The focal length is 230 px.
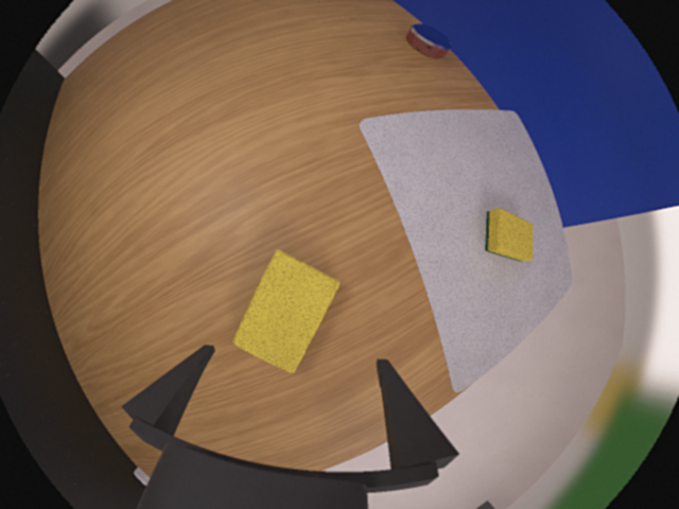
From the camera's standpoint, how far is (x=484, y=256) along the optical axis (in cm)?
26.8

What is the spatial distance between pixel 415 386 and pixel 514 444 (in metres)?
2.352

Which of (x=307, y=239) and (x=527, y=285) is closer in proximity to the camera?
(x=307, y=239)

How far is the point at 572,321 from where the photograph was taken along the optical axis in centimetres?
127.6

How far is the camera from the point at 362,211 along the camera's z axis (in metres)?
0.246

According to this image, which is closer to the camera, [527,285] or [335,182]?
[335,182]

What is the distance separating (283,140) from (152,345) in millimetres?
296

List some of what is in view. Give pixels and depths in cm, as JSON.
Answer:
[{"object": "can", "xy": [428, 40], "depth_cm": 25.0}, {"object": "sponge", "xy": [285, 312], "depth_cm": 20.1}]

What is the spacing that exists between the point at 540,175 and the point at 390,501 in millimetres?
2051

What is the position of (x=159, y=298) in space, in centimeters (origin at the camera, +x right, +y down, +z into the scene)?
(-20.9, 5.1, 20.5)

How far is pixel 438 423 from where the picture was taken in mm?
1011

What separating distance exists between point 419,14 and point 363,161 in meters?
0.913

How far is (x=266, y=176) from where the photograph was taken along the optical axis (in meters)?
0.233

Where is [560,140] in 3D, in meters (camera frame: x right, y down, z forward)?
(0.648, -0.334, 0.382)

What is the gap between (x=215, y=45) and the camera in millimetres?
230

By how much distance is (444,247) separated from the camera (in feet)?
0.847

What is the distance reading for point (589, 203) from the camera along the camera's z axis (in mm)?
371
